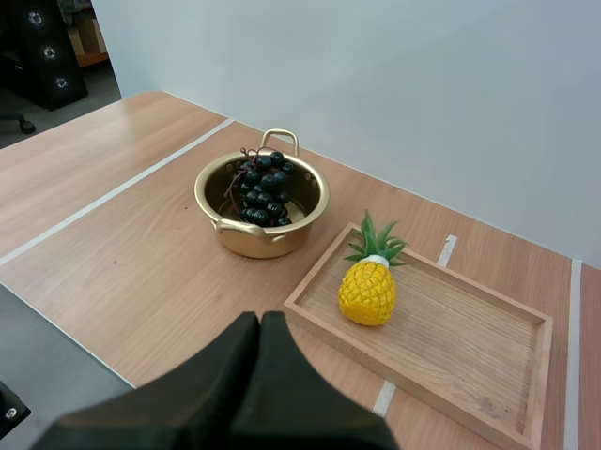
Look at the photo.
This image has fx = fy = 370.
Prompt: How far into the scene is the spot at (0,321), counting from the camera, in cm?
Response: 112.7 centimetres

Prompt: Please determine how far apart the spot at (459,114) and the spot at (546,216) are. Answer in cm.
Response: 18.6 centimetres

Prompt: Does the spot at (278,76) lie beyond 80 centimetres of the camera? Write 1 for yes and 0 for no.
Response: 0

Prompt: Is the spot at (224,96) nearer than 90 centimetres to the camera or not? Write 1 for yes and 0 for no.
Response: 1

Prompt: How far away does the spot at (459,114) sit from the point where this was shot, in cm?
Response: 48.3 centimetres

Prompt: I want to know how far the spot at (284,25) is from the camera. Answer in cm.
Response: 53.7 centimetres

Prompt: Tell me the distance between the camera and the spot at (546,216). Answer in cm.
Response: 50.0 centimetres

